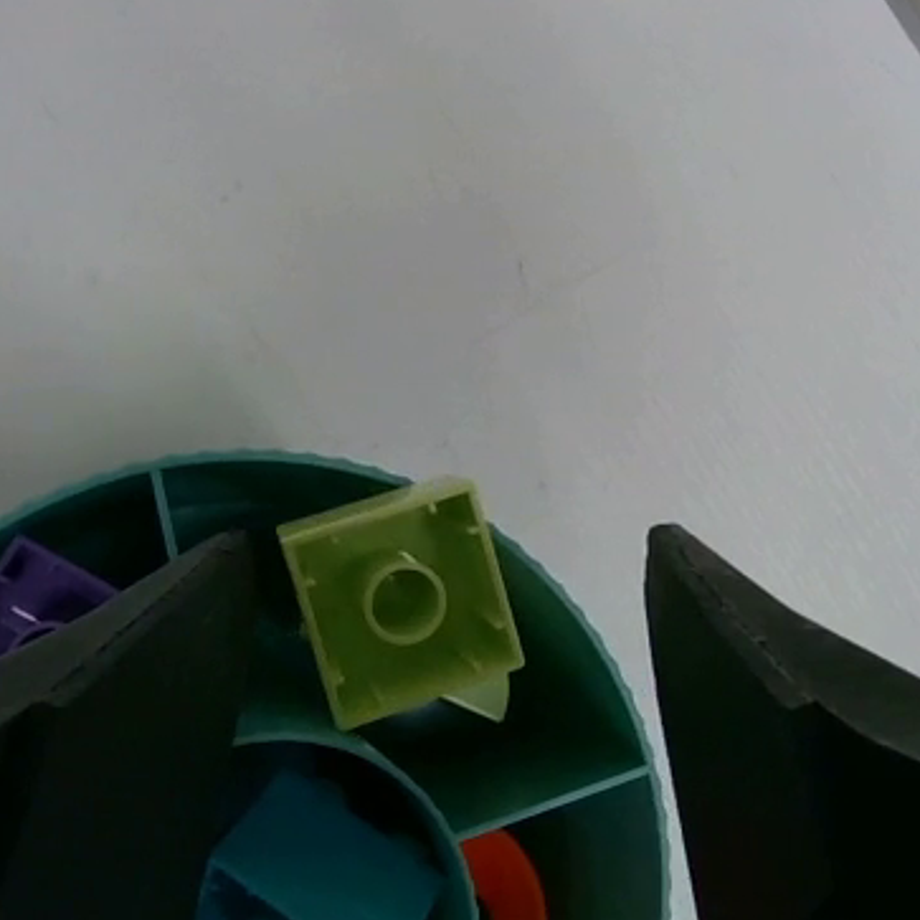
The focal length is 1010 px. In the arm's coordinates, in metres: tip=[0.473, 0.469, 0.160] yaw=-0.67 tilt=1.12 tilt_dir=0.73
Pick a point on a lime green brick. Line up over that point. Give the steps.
Lime green brick: pixel (396, 576)
Spot straight below the gripper: (429, 556)
Error right in the picture ≈ -0.004 m
Error up in the picture ≈ -0.003 m
Picture right, in the arm's axes = (cos(yaw), sin(yaw)) = (cos(-0.67), sin(-0.67)) = (0.784, -0.621)
Picture up, in the arm's axes = (-sin(yaw), cos(yaw)) = (0.621, 0.784)
Move = error right × picture right + error up × picture up = -0.004 × (0.784, -0.621) + (-0.003) × (0.621, 0.784) = (-0.005, 0.000) m
Goal = tip + move = (0.473, 0.469) + (-0.005, 0.000) = (0.468, 0.469) m
Length of the move = √((-0.005)² + 0.000²) = 0.005 m
Lined up before the move (within 0.02 m)? 0.005 < 0.02, so yes
